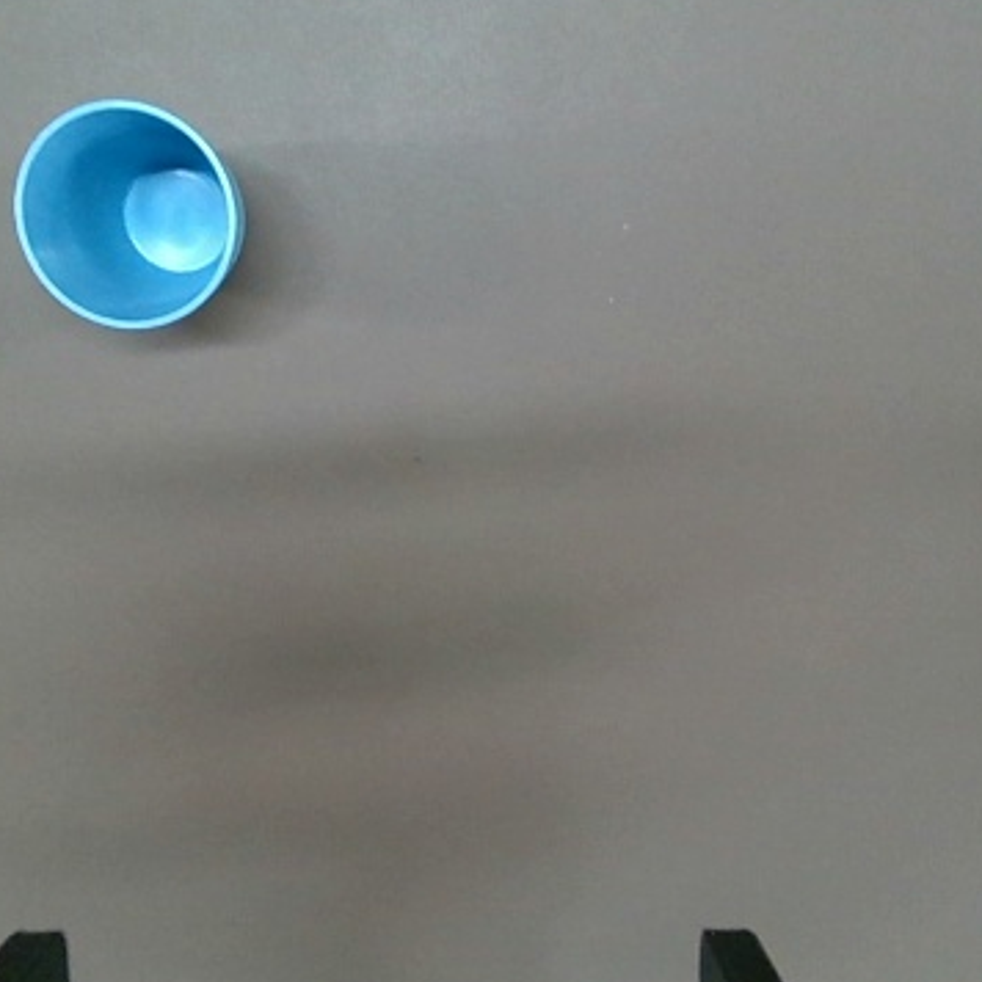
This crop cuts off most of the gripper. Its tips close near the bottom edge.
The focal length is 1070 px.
left/right shift for the blue cup at (131, 208):
134 millimetres left
the blue cup at (131, 208) vertical offset from gripper line, tool frame:
186 millimetres up
